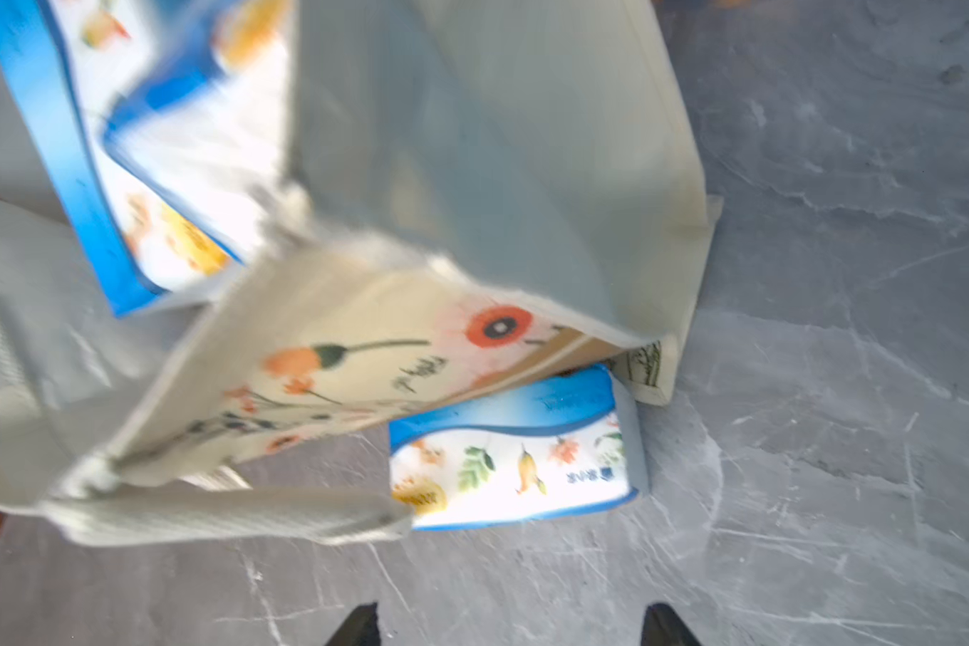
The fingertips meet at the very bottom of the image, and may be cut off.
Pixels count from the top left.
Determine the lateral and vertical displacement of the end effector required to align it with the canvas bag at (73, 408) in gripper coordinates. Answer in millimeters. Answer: left 192 millimeters and down 22 millimeters
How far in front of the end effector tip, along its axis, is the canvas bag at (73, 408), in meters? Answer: around 0.112 meters
